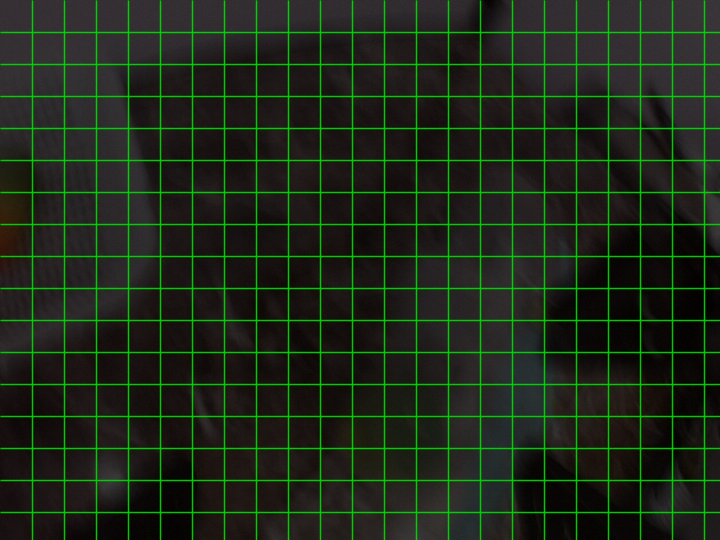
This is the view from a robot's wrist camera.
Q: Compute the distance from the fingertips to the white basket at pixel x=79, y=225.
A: Straight-line range from the fingertips to the white basket at pixel x=79, y=225: 330 millimeters.
